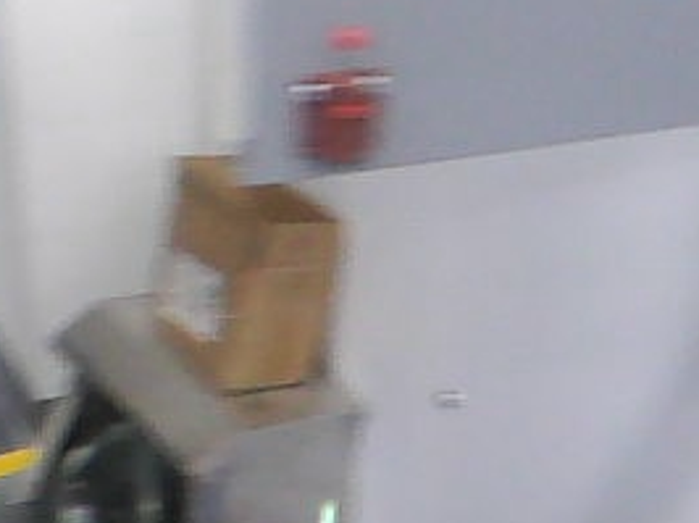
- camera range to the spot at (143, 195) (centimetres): 173
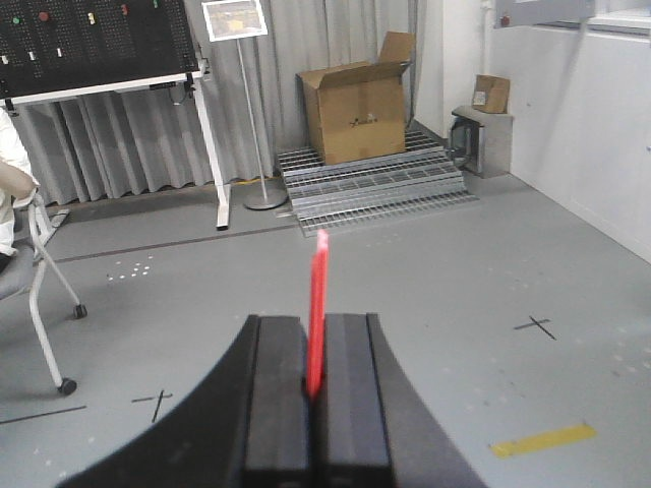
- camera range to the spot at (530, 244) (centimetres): 223
